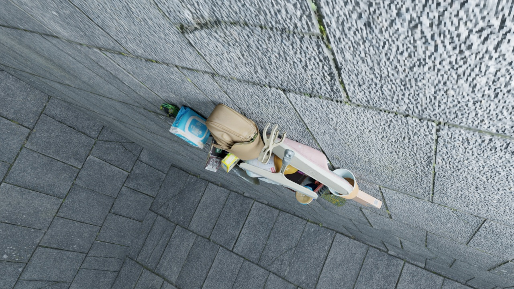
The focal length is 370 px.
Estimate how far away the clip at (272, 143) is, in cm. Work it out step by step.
Edge pixels: (285, 132), (261, 163)
True span across the line of sight ~ 9.8 cm
Apparent span = sqrt((285 - 261)**2 + (163 - 132)**2) = 39 px
Depth = focal length * true span / apparent span = 370 * 9.8 / 39 = 93.0 cm
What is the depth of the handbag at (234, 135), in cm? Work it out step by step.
Edge pixels: (207, 118), (261, 149)
True span across the line of sight ~ 16.7 cm
Apparent span = sqrt((261 - 207)**2 + (149 - 118)**2) = 62 px
Depth = focal length * true span / apparent span = 370 * 16.7 / 62 = 99.7 cm
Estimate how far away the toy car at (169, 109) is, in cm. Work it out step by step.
Edge pixels: (160, 105), (177, 113)
True span across the line of sight ~ 6.1 cm
Apparent span = sqrt((177 - 160)**2 + (113 - 105)**2) = 19 px
Depth = focal length * true span / apparent span = 370 * 6.1 / 19 = 118.8 cm
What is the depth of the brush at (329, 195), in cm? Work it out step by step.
Edge pixels: (314, 183), (345, 203)
True span across the line of sight ~ 13.3 cm
Apparent span = sqrt((345 - 314)**2 + (203 - 183)**2) = 37 px
Depth = focal length * true span / apparent span = 370 * 13.3 / 37 = 133.0 cm
